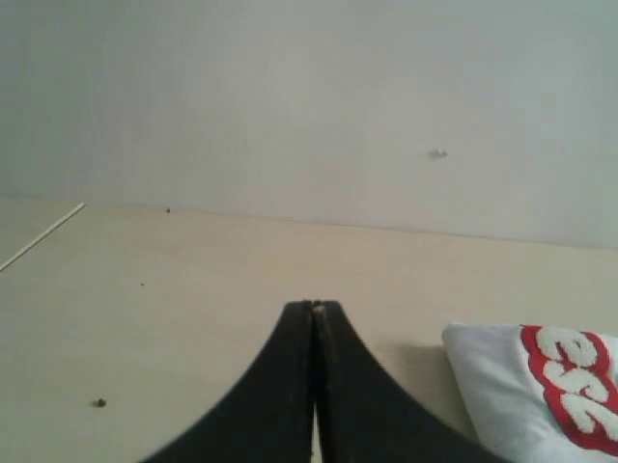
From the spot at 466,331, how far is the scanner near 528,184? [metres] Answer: I can't spot any scanner.
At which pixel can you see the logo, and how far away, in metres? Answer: 574,382, 0.360 m
